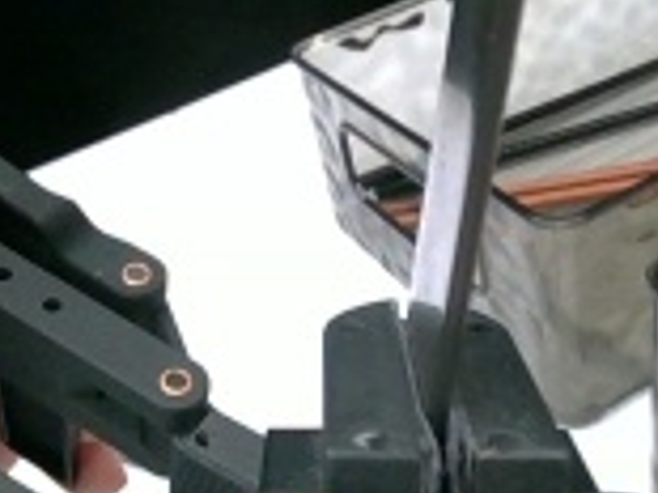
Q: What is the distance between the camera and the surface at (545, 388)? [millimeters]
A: 269 mm
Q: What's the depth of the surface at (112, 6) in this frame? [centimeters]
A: 78.8 cm
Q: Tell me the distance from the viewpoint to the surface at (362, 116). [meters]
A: 0.300 m
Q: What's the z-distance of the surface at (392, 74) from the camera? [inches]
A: 14.5 in
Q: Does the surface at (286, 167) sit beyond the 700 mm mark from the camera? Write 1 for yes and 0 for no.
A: 0
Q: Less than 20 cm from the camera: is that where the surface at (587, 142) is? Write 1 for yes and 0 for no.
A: 0
